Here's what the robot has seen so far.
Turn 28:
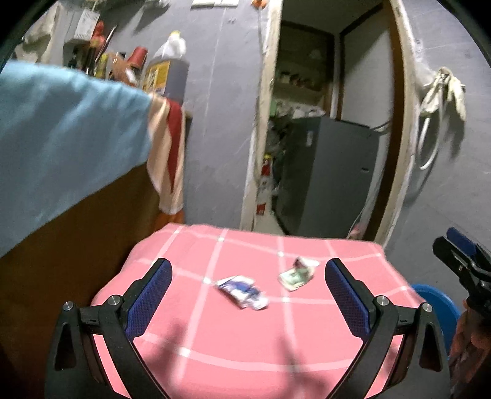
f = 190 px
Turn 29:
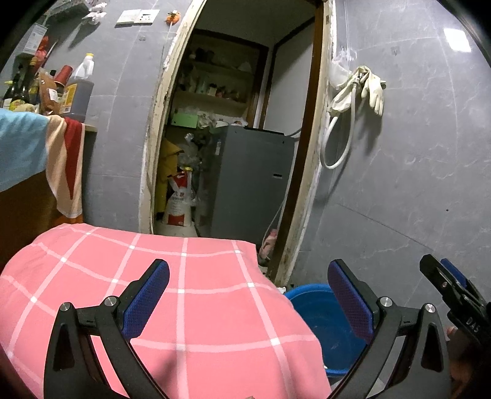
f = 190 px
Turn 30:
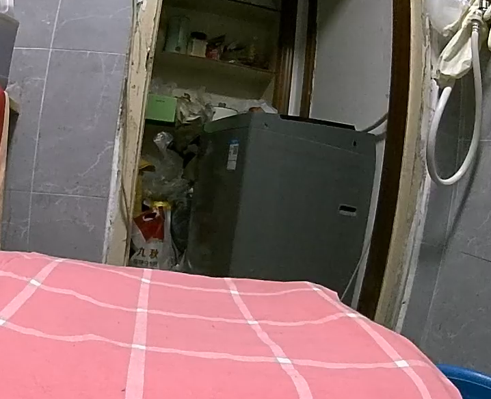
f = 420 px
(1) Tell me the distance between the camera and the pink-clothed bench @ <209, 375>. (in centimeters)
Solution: 24.7 cm
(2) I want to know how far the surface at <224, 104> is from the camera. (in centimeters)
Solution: 220.8 cm
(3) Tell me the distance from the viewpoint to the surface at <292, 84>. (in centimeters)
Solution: 219.6 cm
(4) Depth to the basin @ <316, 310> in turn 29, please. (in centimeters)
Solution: 44.1 cm
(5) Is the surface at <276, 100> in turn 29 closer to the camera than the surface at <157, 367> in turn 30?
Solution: No
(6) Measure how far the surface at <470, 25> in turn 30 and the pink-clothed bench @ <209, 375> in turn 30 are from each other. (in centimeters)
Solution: 104.2 cm
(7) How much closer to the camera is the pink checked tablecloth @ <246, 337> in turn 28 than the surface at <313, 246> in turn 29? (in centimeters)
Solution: 82.4 cm
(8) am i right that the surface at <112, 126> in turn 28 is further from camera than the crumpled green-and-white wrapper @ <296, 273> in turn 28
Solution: No
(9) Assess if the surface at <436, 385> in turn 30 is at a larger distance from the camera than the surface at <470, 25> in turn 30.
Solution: No
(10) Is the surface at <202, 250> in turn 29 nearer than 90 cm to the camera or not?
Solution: Yes
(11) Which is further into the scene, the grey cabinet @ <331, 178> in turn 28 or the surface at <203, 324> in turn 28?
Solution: The grey cabinet @ <331, 178> in turn 28
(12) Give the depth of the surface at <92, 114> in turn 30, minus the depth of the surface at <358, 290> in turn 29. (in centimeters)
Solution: 71.2 cm
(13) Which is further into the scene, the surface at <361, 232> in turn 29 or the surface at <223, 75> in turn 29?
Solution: The surface at <223, 75> in turn 29
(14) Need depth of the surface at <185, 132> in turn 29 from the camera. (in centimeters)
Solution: 159.8 cm
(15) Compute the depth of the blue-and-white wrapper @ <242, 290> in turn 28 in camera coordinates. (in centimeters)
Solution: 20.1 cm
